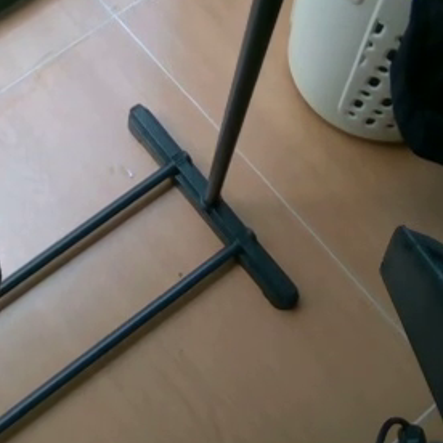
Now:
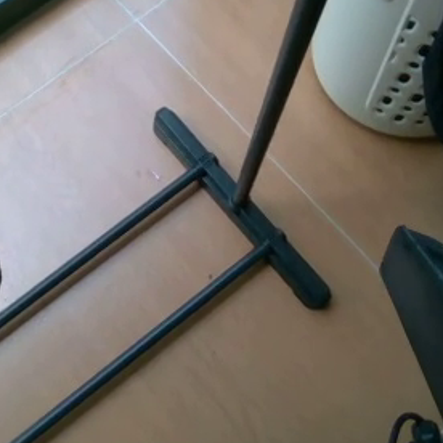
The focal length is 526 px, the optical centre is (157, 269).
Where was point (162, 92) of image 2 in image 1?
[138, 89]
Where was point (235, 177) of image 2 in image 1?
[206, 175]
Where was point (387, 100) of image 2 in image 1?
[358, 103]
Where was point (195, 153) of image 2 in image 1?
[168, 151]
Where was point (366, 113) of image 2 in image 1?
[339, 116]
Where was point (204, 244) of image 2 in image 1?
[175, 242]
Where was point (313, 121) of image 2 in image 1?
[288, 122]
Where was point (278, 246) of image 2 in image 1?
[248, 246]
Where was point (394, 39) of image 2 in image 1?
[363, 42]
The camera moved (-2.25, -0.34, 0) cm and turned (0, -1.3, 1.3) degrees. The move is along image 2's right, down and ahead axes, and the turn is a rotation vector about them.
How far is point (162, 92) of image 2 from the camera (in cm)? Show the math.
Match in image 1: (138, 89)
Lens distortion: small
Corrected for the turn = (138, 89) rotated by (0, 1.3, -1.3) degrees = (146, 89)
Disparity in x = 146 - 162 = -16 px
Pixels from centre = 146 - 157 = -11 px
Depth = (focal length * move right - pixels from centre * move ahead) / disparity = (526 * (-2.25) - (-11) * 0) / (-16) = (-1183.5 - 0) / (-16) = -1183.5 / (-16) = 74.0 cm
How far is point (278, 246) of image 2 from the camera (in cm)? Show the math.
Match in image 1: (248, 246)
Lens distortion: small
Corrected for the turn = (248, 246) rotated by (0, 1.3, -1.3) degrees = (260, 244)
Disparity in x = 260 - 278 = -18 px
Pixels from centre = 260 - 157 = 103 px
Depth = (focal length * move right - pixels from centre * move ahead) / disparity = (526 * (-2.25) - 103 * 0) / (-18) = (-1183.5 - 0) / (-18) = -1183.5 / (-18) = 65.8 cm
